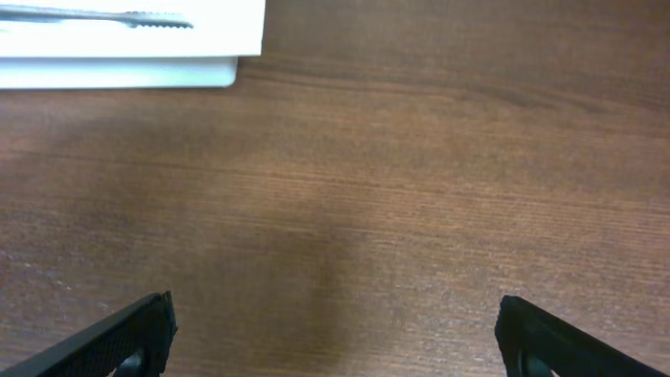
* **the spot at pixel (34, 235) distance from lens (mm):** 191
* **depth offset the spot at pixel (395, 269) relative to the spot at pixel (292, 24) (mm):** -94
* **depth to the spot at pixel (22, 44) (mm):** 182
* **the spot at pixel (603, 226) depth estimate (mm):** 197
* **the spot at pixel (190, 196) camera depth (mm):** 203
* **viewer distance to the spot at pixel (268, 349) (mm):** 165
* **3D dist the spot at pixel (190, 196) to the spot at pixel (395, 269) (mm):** 127
